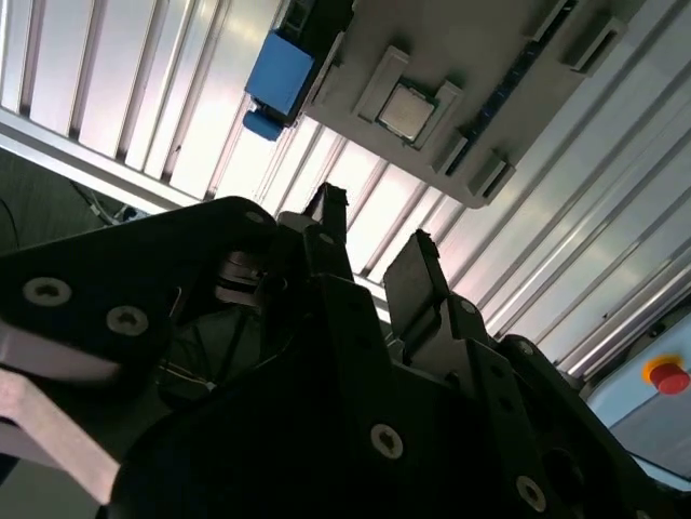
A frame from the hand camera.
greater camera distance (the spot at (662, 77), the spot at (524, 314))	The spot at (524, 314).
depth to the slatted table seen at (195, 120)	34.7 cm.
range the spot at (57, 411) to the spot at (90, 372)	0.7 cm.
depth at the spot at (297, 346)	8.4 cm.
